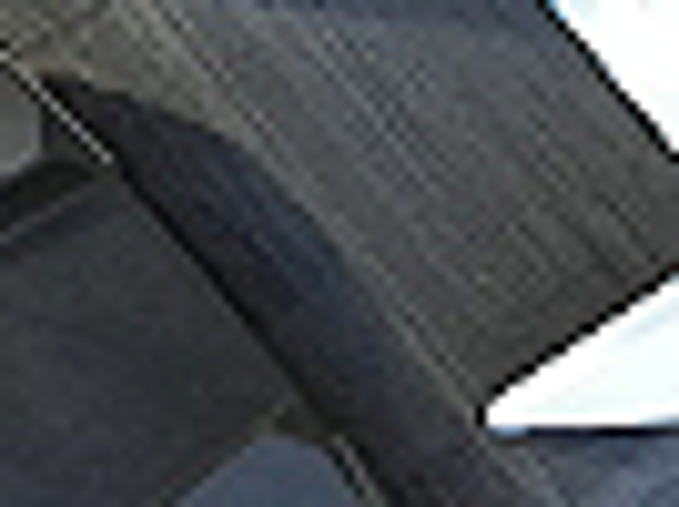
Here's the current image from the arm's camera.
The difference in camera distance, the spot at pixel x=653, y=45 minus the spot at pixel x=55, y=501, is twenty-five centimetres.
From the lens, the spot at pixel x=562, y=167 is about seventy-nine centimetres away.
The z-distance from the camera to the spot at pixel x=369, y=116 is eighty centimetres.
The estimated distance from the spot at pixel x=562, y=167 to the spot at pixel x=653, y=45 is thirteen centimetres.
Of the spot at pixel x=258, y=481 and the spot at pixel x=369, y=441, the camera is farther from the spot at pixel x=369, y=441.
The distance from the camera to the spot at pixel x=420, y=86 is eighty-one centimetres.
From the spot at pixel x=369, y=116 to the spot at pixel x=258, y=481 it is forty-two centimetres.
